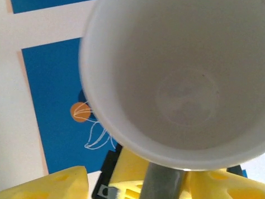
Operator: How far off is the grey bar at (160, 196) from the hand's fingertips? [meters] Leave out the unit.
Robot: 0.015
